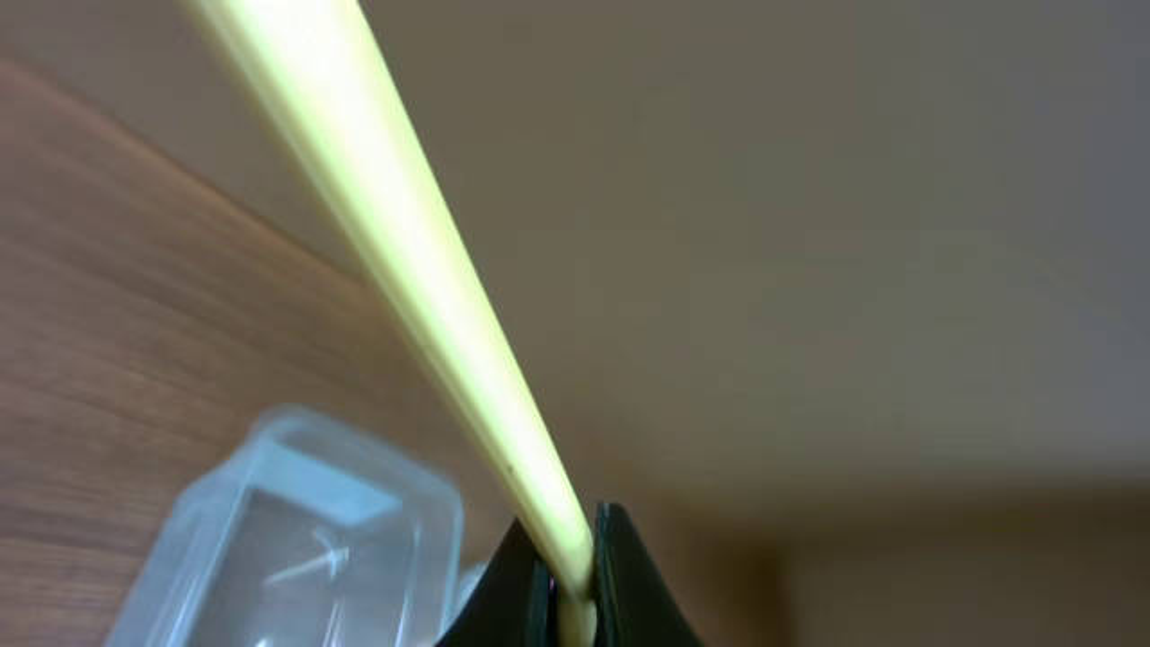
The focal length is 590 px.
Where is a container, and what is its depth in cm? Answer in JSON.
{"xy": [306, 558], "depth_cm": 36.0}
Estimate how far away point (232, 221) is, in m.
0.41
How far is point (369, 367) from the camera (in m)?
0.46
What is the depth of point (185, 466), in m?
0.33
